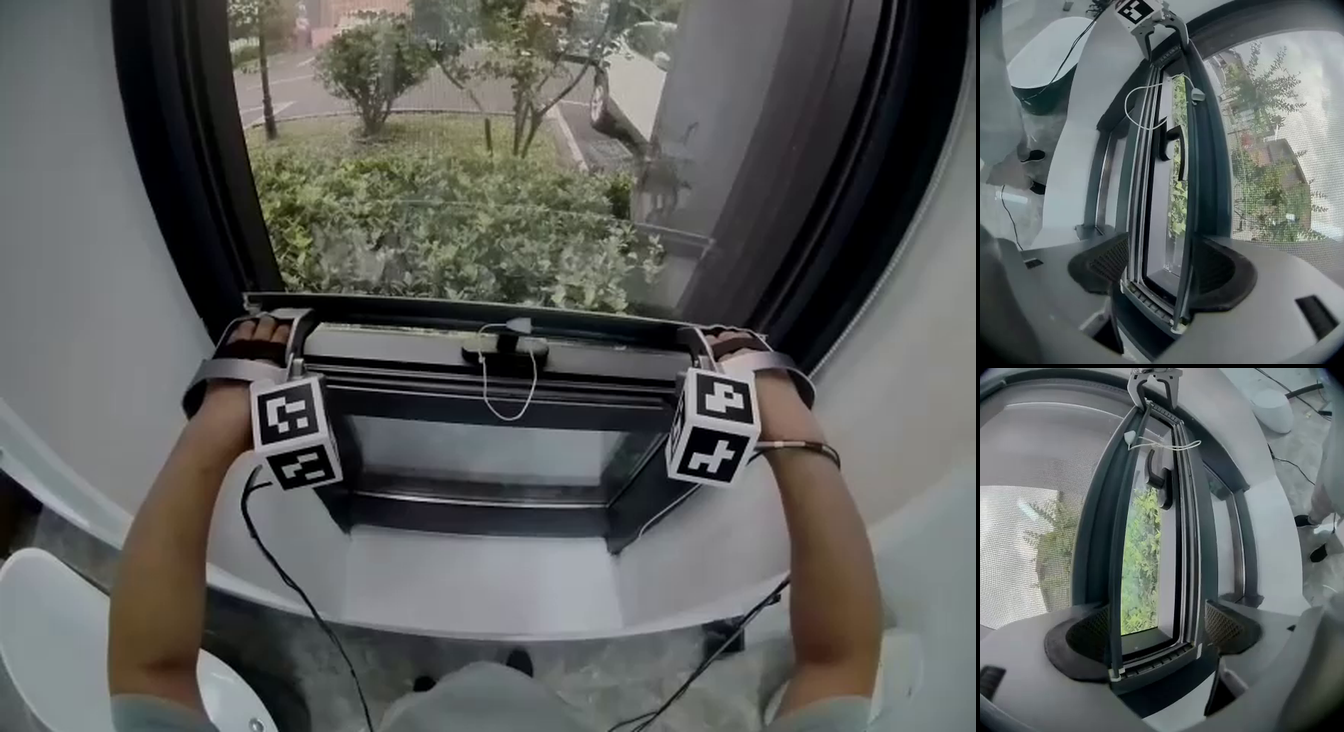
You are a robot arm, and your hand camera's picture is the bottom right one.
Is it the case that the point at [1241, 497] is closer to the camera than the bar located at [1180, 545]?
No.
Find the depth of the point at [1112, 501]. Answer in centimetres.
9.3 centimetres, roughly.
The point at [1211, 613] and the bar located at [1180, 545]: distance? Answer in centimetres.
Best guess: 13.3 centimetres.
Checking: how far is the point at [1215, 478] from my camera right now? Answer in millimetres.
I'd estimate 549 millimetres.
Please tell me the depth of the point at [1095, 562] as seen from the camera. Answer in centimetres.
I'd say 7.9 centimetres.
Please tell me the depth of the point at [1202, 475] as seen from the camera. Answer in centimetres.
23.5 centimetres.
